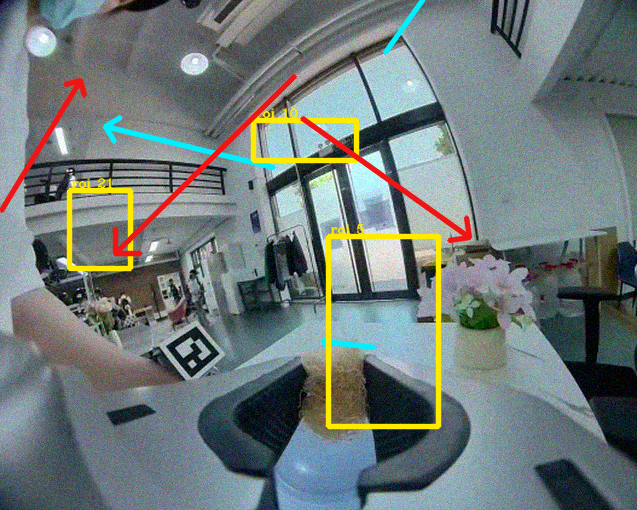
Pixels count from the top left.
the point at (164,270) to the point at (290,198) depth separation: 165 cm.
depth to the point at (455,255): 153 cm.
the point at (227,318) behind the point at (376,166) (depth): 120 cm.
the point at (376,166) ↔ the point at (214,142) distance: 423 cm.
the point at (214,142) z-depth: 407 cm.
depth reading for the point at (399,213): 241 cm.
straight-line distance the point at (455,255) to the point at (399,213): 109 cm.
